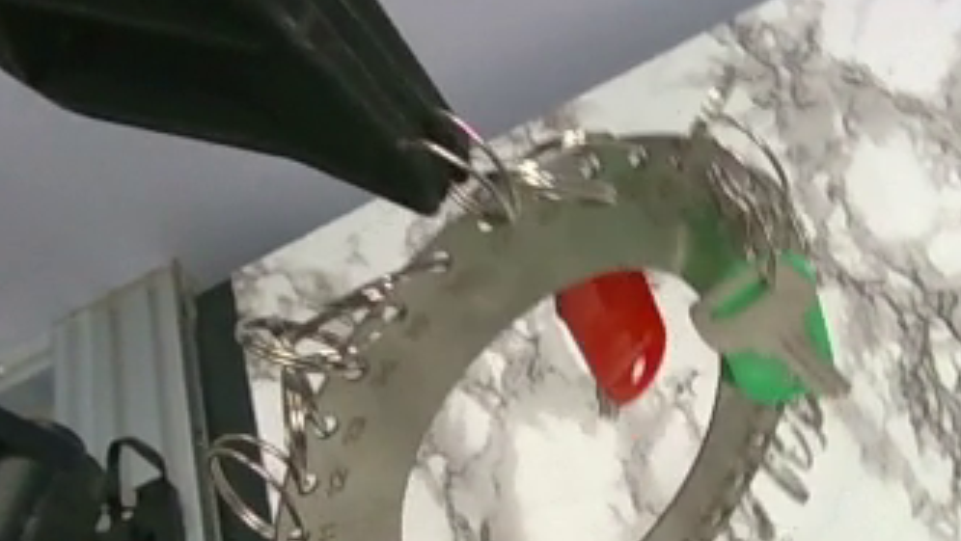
Q1. What's the distance to the red-tagged key at (612, 311) from the camera position? Say it as you would aloud.
A1. twenty-three centimetres

Q2. What's the grasp width for the red-tagged key at (612, 311)? Say it as you would aloud.
A2. two centimetres

